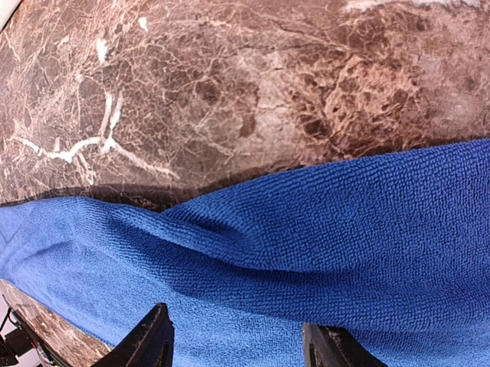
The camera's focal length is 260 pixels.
[INFO] sideways and up-down gripper shift to the blue towel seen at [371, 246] (mm): right by 43; up by 36
